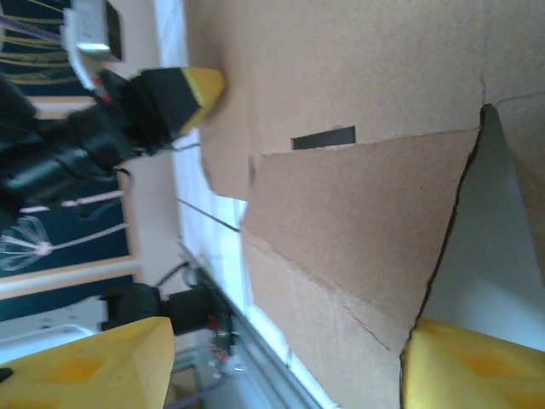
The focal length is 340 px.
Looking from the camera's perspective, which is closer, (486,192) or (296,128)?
(486,192)

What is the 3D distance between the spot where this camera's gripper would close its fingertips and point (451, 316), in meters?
0.07

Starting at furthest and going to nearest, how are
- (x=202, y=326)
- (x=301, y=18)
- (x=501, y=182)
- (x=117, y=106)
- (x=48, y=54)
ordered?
1. (x=48, y=54)
2. (x=202, y=326)
3. (x=117, y=106)
4. (x=301, y=18)
5. (x=501, y=182)

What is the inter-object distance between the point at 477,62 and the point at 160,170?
2.362ft

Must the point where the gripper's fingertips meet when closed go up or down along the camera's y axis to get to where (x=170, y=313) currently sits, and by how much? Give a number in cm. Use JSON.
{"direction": "down", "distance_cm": 11.1}

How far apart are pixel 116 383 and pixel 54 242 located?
762 millimetres

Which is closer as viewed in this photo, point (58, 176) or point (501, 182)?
point (501, 182)

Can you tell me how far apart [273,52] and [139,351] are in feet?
0.66

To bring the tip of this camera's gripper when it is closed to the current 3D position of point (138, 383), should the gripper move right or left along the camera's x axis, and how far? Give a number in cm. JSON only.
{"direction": "left", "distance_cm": 3.1}

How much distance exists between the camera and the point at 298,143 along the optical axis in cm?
20.7

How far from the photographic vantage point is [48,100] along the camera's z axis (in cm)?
66.2

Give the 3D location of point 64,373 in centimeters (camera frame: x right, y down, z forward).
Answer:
(-4.3, 3.4, 6.9)

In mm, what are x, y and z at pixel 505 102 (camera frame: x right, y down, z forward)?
(65, -29, 93)

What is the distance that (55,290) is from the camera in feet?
2.31

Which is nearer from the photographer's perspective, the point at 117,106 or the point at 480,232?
the point at 480,232

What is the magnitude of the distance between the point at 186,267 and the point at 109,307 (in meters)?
0.27

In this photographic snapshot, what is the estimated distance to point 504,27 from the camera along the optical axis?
92 millimetres

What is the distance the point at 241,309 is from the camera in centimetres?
38.5

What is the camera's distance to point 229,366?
483 mm

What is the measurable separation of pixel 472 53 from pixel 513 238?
0.06m

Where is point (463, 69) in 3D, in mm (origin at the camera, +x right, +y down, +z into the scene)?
(59, -43, 103)

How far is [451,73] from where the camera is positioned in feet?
0.35

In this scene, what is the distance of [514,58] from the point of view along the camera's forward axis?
90 mm

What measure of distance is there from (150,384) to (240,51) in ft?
0.85

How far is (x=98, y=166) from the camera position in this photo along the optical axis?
0.28 meters

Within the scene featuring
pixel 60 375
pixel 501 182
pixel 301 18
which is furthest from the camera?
pixel 301 18

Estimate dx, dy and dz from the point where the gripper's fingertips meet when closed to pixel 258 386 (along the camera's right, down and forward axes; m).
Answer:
(-0.017, 0.161, 0.273)
